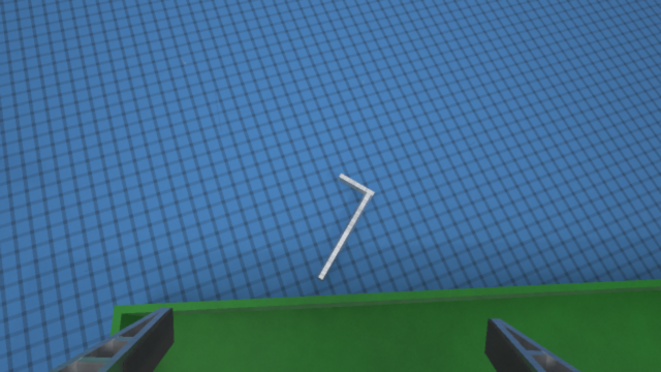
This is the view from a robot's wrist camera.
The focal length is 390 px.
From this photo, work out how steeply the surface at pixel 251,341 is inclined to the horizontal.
0 degrees
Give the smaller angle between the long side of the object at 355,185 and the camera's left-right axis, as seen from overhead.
60 degrees
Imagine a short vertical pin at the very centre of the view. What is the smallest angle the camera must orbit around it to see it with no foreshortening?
68 degrees
